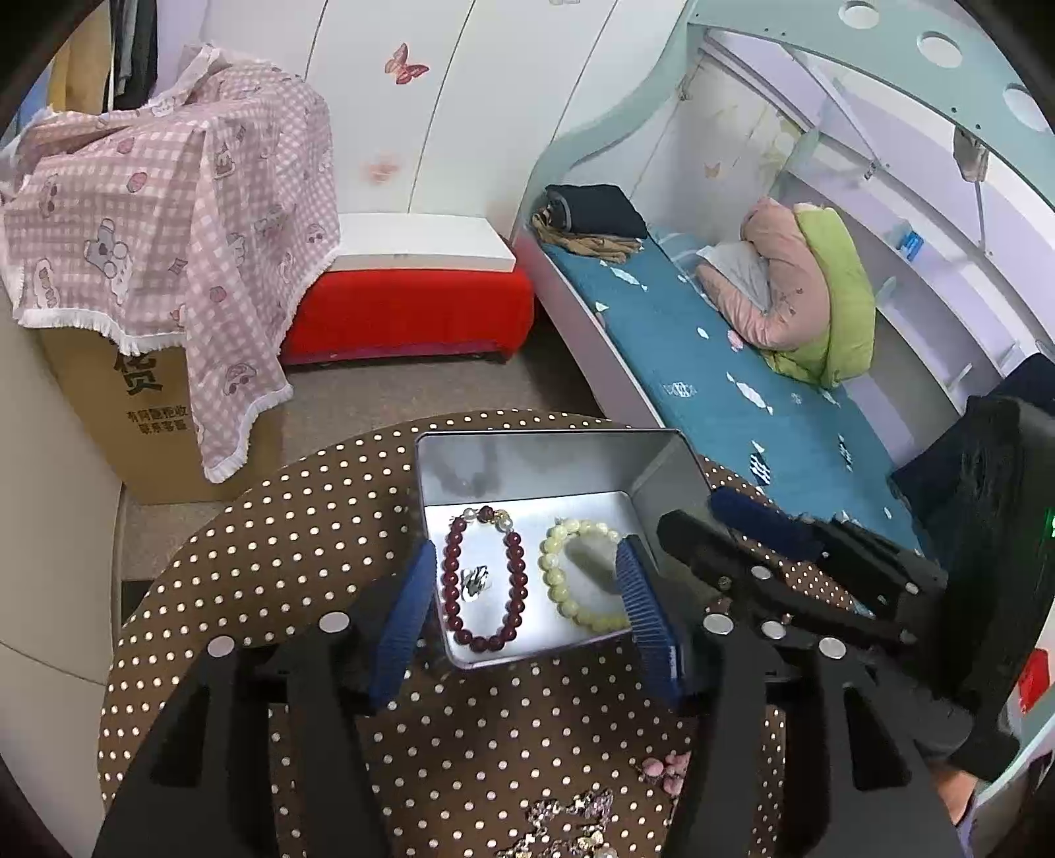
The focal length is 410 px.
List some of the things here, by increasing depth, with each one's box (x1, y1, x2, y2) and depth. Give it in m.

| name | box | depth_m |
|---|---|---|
| pale yellow bead bracelet | [539, 519, 630, 634] | 0.225 |
| silver metal tray | [415, 430, 709, 669] | 0.249 |
| white flat box | [330, 213, 516, 273] | 0.971 |
| green blanket | [764, 209, 876, 388] | 1.055 |
| folded black clothing | [546, 185, 648, 239] | 1.128 |

